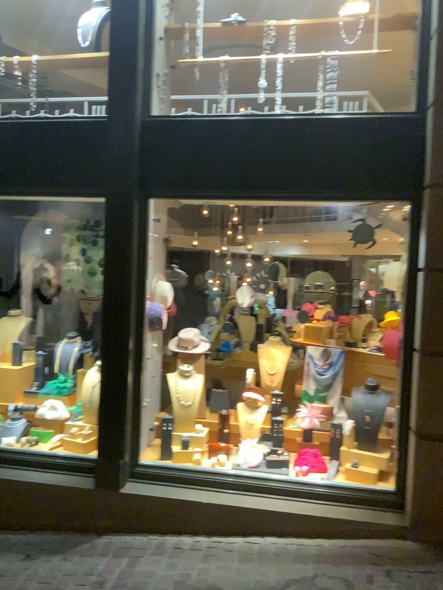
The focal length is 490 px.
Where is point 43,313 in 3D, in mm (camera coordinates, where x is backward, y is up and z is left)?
(-4656, -236, 1675)

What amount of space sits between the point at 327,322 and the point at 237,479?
3.82 feet

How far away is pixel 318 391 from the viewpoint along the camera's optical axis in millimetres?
3949

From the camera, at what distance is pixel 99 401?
321cm

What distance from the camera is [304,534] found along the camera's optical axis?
292cm

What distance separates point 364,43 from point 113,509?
139 inches

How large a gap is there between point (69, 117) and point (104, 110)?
9.4 inches

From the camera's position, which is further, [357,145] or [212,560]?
[357,145]

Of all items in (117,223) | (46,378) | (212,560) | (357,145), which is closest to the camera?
(212,560)

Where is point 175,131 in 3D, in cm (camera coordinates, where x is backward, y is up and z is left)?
(-317, 102, 29)

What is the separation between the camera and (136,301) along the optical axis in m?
3.26

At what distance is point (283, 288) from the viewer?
10.4 ft

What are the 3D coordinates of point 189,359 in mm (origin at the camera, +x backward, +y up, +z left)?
(-4004, -579, 256)

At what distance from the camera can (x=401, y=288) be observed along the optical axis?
298cm

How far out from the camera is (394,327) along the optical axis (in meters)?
3.26

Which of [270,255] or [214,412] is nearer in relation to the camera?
[270,255]

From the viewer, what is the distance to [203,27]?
12.0ft

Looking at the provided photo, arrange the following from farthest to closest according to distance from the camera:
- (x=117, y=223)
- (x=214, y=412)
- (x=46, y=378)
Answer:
(x=46, y=378) > (x=214, y=412) > (x=117, y=223)

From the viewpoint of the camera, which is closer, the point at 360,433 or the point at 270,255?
the point at 270,255

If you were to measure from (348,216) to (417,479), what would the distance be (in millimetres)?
1603

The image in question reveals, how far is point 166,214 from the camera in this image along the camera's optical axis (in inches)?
179

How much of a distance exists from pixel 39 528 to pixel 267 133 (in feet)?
9.63

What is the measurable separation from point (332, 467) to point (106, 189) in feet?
7.89
